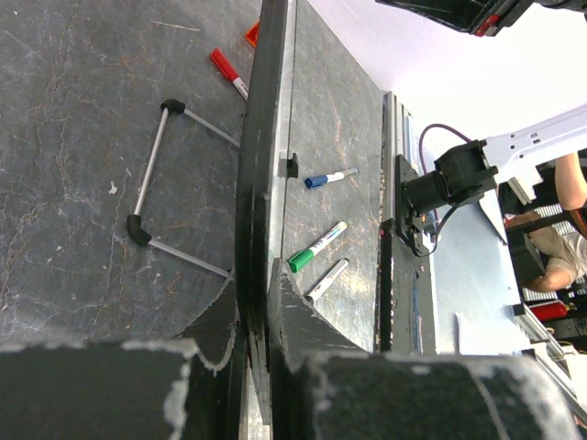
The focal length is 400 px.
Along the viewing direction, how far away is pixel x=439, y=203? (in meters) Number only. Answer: 0.677
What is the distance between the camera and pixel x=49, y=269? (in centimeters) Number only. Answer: 24.3
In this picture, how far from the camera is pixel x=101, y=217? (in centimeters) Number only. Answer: 28.2
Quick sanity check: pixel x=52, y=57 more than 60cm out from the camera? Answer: no
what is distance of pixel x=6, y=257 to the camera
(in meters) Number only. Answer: 0.227
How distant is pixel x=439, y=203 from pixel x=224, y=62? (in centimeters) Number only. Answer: 42.2
